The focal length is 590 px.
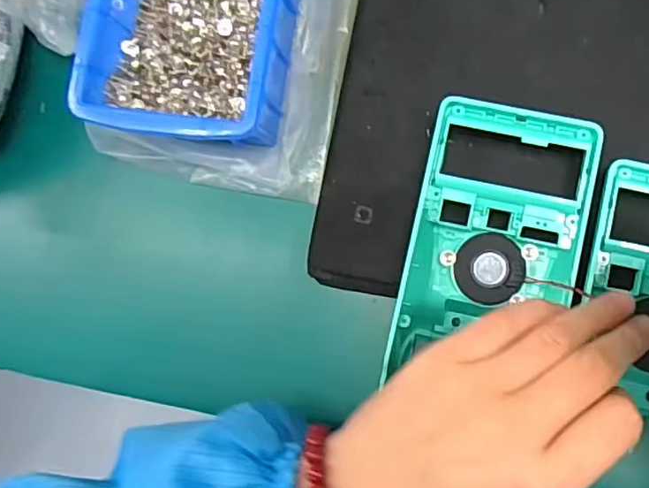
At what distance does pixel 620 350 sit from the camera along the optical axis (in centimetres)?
22.7

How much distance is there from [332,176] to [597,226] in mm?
140

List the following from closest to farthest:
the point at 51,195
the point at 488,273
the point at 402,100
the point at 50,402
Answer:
the point at 488,273
the point at 402,100
the point at 51,195
the point at 50,402

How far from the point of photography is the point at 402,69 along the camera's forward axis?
0.306 meters

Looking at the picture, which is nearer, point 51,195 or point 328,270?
point 328,270

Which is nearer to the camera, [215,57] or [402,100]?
[402,100]

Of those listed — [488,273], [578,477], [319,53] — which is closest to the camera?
[578,477]

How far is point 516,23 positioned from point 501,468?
22.3 cm

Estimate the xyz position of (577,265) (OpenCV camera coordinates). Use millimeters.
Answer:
(119, 10, 259)

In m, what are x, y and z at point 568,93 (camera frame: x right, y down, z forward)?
(0.129, -0.080, 0.292)

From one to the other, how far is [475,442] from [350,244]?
129 mm

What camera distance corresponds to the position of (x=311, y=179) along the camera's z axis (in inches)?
13.14

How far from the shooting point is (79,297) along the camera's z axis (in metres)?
0.487

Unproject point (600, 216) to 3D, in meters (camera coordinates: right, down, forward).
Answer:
(0.131, -0.013, 0.259)

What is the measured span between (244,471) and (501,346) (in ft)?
0.367

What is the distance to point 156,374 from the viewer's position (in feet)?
1.840

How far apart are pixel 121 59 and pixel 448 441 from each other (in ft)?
0.864

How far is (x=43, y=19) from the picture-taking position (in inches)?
14.23

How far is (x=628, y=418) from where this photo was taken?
20.7 centimetres

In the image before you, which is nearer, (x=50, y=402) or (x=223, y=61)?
(x=223, y=61)

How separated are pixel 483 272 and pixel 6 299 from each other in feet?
1.151

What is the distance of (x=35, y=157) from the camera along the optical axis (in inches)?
16.28

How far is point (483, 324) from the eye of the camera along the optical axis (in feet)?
0.760
